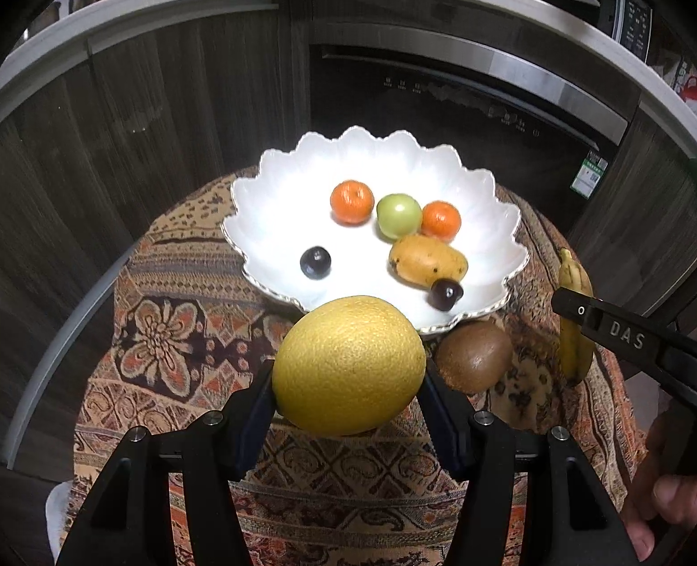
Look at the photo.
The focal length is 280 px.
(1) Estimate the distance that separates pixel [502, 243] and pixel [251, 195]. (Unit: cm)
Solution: approx 25.3cm
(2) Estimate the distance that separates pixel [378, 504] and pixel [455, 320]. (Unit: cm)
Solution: approx 14.3cm
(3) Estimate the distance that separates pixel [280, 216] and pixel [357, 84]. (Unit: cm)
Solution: approx 35.8cm
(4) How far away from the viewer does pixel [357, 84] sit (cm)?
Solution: Pixel [357, 84] sits about 43.4cm away.
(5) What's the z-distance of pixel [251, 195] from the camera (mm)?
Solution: 258mm, roughly.
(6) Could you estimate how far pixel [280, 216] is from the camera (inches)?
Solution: About 11.0in from the camera.
